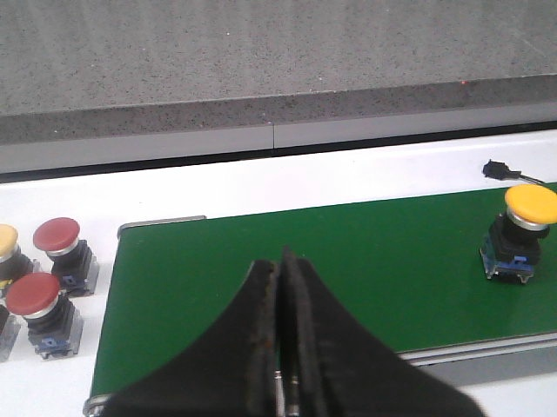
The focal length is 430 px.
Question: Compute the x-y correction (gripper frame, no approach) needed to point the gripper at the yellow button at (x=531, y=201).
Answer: 189 millimetres to the right; 48 millimetres down

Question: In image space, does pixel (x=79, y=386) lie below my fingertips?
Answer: yes

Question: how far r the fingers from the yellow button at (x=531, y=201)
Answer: 277 millimetres

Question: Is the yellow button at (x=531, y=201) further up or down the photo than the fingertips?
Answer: up

